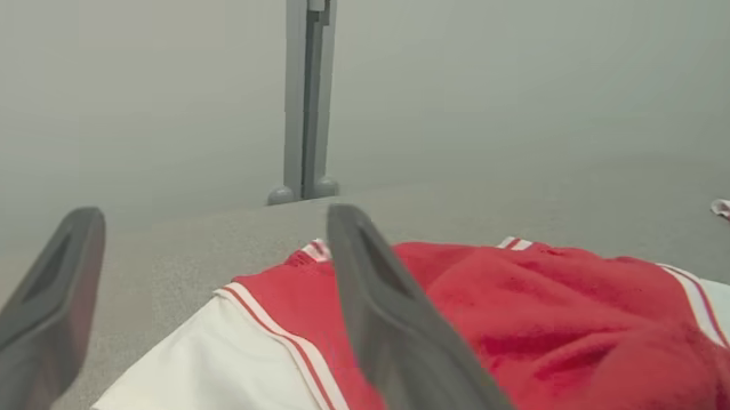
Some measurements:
pixel 692,402 depth from viewpoint: 21.8 cm
distance between the garment seen at 521,352 and pixel 273,358: 11.9 cm
range to pixel 30,30: 56.2 cm
pixel 375,274 to pixel 692,402 dist: 17.5 cm
d(pixel 137,223, pixel 536,312): 57.7 cm
closer to camera (pixel 536,312 vs pixel 375,274): pixel 375,274
